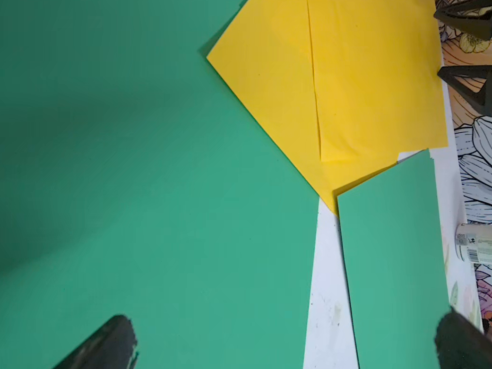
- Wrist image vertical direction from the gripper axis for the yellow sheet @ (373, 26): Up
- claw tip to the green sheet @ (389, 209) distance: 232 mm
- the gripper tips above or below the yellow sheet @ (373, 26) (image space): Below
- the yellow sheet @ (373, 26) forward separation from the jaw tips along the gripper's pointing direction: 270 mm
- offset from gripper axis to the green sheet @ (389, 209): Right 96 mm, then down 94 mm
